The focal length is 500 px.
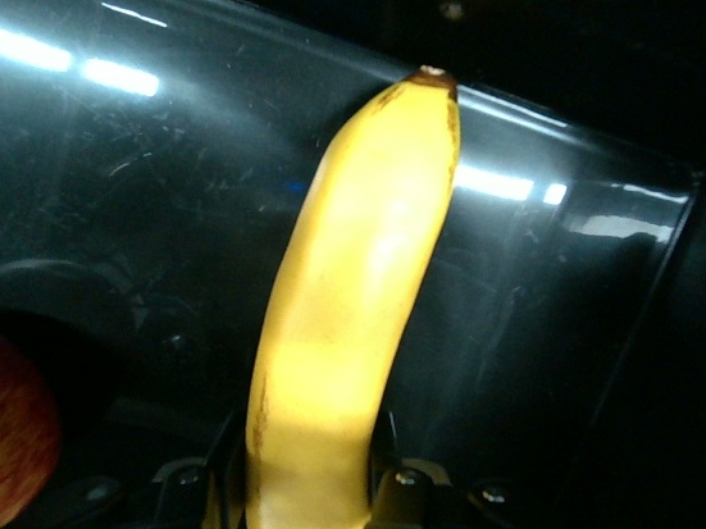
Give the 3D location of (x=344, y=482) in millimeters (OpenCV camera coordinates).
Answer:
(-2, 54, 122)

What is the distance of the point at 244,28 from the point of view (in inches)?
5.79

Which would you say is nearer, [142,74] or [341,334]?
[341,334]

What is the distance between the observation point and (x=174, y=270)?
158mm

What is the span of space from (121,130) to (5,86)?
3.5cm

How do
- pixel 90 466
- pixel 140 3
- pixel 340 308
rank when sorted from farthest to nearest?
1. pixel 90 466
2. pixel 140 3
3. pixel 340 308

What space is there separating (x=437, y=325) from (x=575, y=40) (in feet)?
0.306

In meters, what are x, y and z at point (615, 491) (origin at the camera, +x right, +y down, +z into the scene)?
(0.087, 0.075, 0.164)

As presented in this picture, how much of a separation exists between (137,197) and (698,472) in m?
0.185

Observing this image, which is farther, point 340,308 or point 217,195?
point 217,195

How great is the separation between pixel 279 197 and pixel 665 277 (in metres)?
0.132

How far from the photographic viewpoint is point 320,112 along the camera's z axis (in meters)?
0.153

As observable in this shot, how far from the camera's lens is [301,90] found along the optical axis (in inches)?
5.96

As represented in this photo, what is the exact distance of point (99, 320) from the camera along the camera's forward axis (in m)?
0.159

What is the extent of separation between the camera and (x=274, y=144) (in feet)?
0.504

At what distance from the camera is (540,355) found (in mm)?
173

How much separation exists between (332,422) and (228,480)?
0.032 meters

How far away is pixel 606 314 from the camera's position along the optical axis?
172 mm

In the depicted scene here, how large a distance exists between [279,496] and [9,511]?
66 mm

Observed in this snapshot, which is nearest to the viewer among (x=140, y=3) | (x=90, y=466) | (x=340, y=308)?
(x=340, y=308)

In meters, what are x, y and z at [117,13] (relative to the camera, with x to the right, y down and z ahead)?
(-0.069, -0.073, 0.144)

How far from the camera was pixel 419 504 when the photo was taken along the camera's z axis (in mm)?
109

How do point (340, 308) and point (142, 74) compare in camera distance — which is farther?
point (142, 74)
